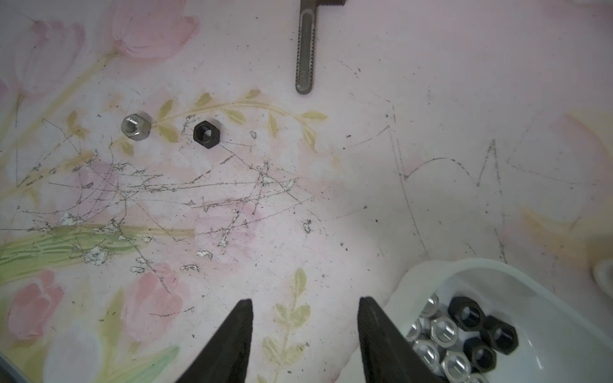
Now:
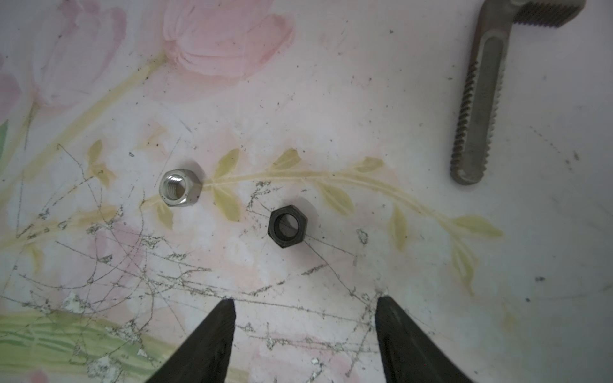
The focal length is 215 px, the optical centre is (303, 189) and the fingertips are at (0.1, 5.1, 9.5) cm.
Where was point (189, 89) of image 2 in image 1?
[135, 68]
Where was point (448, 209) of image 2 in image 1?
[298, 109]
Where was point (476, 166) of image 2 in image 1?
[306, 81]
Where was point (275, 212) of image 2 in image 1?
[196, 126]
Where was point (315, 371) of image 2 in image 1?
[234, 217]
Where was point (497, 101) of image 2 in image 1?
[312, 46]
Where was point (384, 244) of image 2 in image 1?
[265, 135]
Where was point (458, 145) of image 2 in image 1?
[296, 73]
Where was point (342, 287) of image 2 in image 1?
[244, 165]
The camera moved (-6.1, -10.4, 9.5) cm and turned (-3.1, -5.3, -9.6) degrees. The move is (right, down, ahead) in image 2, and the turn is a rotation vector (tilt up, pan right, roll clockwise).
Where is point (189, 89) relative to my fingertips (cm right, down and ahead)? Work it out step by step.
Same point in image 1: (135, 68)
Lens distortion: small, but non-square pixels can throw off triangulation
Depth ≈ 16.8 cm
Right of the camera ≈ -8.9 cm
Down from the camera ≈ -7.2 cm
From the fingertips = (right, down, depth) − fingertips = (-8.9, -7.2, 16.8) − (0.1, 5.1, 9.5) = (-9.0, -12.3, 7.3) cm
Between the fingers? no
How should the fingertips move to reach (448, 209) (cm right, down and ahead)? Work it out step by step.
Same point in image 1: (298, 109)
Lens distortion: small
With the camera's turn undone = (298, 109) rotated by (3.1, 5.3, 9.6) degrees = (333, 97)
Parallax in x = 333 − 448 = -115 px
Pixels from centre = 333 − 303 = 30 px
Depth = (focal length × move right − pixels from centre × move ahead) / parallax = (215 × (-6.1) − 30 × 9.5) / (-115) = (-1311.5 − 285) / (-115) = -1596.5 / (-115) = 13.9 cm
Right of the camera = (x − centre x) × depth / focal length = (448 − 303) × 13.9 / 215 = 9.4 cm
Down from the camera = (y − centre y) × depth / focal length = (209 − 189) × 13.9 / 215 = 1.3 cm
From the fingertips = (right, down, depth) − fingertips = (9.4, 1.3, 13.9) − (0.1, 5.1, 9.5) = (9.3, -3.8, 4.4) cm
Between the fingers? no
